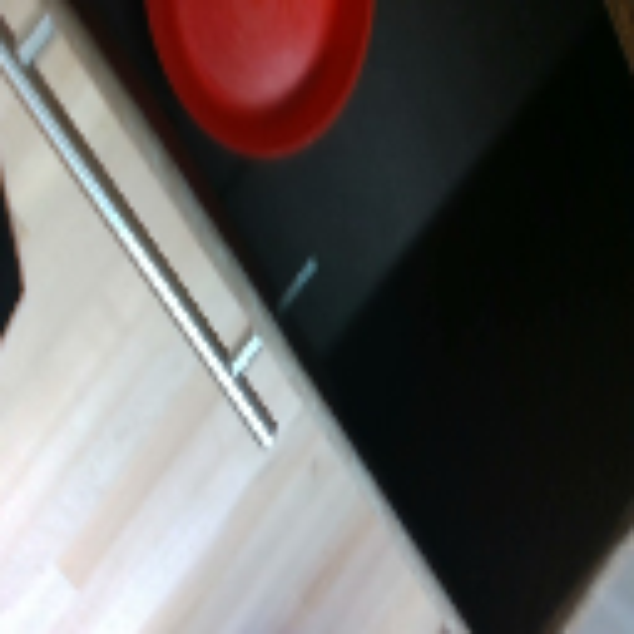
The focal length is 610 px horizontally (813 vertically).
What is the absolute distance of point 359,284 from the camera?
1.212 feet

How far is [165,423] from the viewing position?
607 mm

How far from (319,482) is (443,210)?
1.145ft

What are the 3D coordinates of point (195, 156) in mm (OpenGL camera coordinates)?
(-67, 65, -334)

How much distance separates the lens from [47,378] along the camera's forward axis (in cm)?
57.2

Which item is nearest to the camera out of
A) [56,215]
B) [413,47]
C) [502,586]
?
[502,586]

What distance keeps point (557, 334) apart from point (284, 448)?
37.9 cm

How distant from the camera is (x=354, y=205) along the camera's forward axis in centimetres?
36.8

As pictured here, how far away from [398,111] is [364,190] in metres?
0.041

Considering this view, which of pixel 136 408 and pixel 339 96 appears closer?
pixel 339 96

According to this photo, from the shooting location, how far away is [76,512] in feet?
2.000

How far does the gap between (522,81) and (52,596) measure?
0.555 meters

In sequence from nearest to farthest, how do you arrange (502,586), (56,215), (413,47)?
(502,586) < (413,47) < (56,215)

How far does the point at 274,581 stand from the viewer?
664mm

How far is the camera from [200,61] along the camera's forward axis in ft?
1.042

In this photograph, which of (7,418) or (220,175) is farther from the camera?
(7,418)

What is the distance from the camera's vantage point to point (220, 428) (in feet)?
2.041

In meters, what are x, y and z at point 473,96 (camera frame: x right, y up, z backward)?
(0.095, 0.100, -0.377)

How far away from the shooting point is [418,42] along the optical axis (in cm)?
36.2

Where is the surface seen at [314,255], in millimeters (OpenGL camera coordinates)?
(-2, 27, -362)

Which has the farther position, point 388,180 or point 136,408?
point 136,408

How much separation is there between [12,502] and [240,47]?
44.4 cm

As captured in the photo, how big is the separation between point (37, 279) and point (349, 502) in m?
0.359
